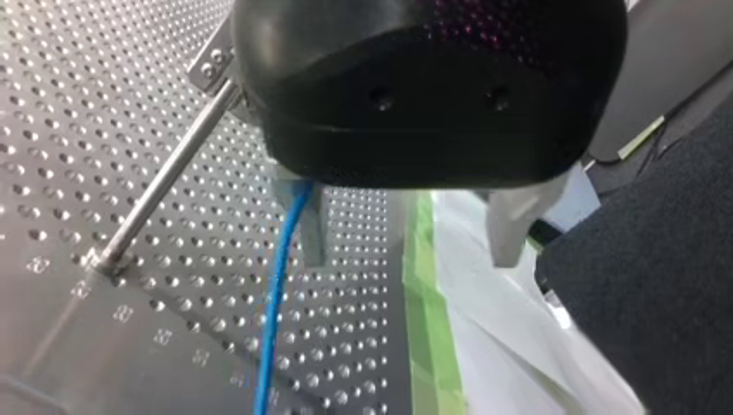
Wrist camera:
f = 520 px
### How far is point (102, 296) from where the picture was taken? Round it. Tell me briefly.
Its depth is about 23 centimetres.

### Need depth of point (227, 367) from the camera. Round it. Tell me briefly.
It's about 25 centimetres away.

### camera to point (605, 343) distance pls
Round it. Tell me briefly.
Estimated at 75 centimetres.

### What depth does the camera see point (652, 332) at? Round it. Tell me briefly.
Around 71 centimetres.

